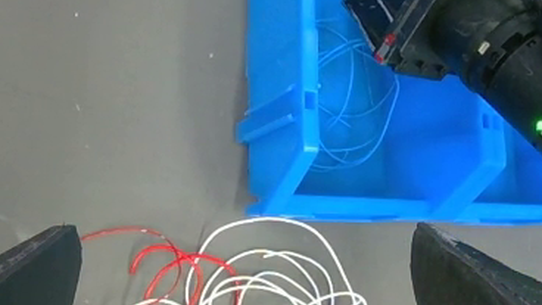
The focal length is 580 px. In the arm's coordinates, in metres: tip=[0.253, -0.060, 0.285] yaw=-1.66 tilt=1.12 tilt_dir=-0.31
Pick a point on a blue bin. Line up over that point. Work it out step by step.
Blue bin: pixel (352, 140)
Where the gripper would land: (85, 266)
Offset right in the picture ≈ 0.214 m
Offset up in the picture ≈ 0.108 m
Picture right, in the arm's axes = (cos(yaw), sin(yaw)) = (cos(-1.66), sin(-1.66)) = (-0.089, -0.996)
Picture up, in the arm's axes = (-sin(yaw), cos(yaw)) = (0.996, -0.089)
Move = offset right × picture right + offset up × picture up = 0.214 × (-0.089, -0.996) + 0.108 × (0.996, -0.089) = (0.089, -0.223) m
Target = tip + move = (0.253, -0.060) + (0.089, -0.223) = (0.342, -0.283) m
Length of the move = √(0.089² + (-0.223)²) = 0.240 m
Lined up already (within 0.02 m)? 0.240 ≥ 0.02, so no
